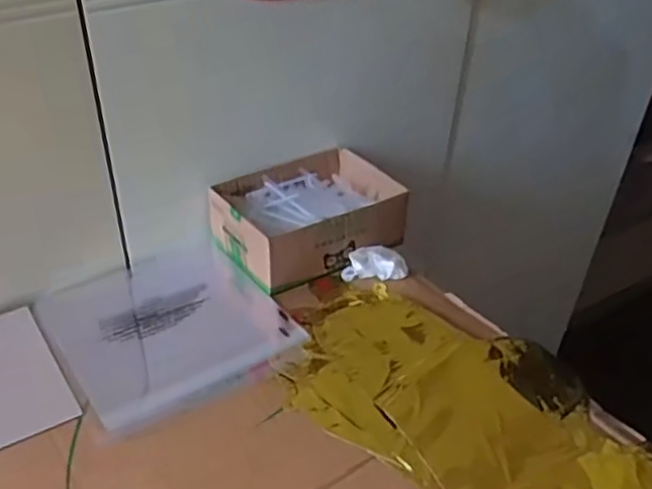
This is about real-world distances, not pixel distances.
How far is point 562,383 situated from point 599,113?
935mm

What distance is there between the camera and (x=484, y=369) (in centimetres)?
59.9

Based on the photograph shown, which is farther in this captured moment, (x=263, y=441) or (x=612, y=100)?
(x=612, y=100)

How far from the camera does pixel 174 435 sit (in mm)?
531

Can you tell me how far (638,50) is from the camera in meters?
1.259

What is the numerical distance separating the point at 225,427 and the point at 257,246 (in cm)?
20.0

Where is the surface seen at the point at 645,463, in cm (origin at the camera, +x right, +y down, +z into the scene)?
(26.0, 17.9, 54.6)

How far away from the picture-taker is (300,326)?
0.644 meters

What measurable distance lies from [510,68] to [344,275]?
0.941 m

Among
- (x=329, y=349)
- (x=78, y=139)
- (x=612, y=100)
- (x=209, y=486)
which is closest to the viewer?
(x=209, y=486)

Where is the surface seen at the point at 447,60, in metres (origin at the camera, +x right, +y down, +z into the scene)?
(0.151, -0.229, 0.856)

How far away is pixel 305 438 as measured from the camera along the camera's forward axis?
54.0cm

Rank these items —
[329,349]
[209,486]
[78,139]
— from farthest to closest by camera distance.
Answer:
1. [78,139]
2. [329,349]
3. [209,486]

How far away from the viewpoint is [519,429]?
0.543 meters

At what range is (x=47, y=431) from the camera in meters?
0.533

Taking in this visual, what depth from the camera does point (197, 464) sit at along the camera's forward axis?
512 millimetres

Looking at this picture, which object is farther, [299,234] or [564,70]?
[564,70]

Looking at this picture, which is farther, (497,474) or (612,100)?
(612,100)

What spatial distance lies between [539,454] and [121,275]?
464 millimetres

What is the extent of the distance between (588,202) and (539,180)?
0.119 m

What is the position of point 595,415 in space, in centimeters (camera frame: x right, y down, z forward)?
(23.4, 14.9, 58.2)

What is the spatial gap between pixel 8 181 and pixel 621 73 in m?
1.113

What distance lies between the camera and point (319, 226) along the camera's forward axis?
691 millimetres
